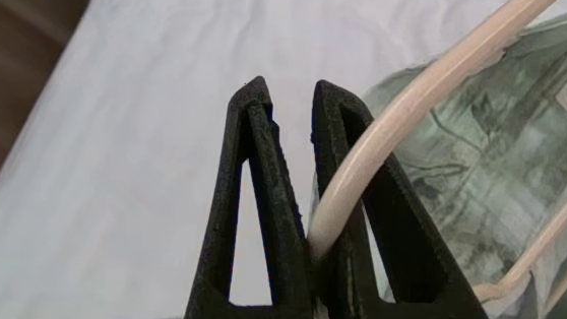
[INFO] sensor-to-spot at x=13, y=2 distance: 61.7 inches
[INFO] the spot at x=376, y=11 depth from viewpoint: 28.5 inches
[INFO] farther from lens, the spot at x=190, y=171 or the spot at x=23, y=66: The spot at x=23, y=66
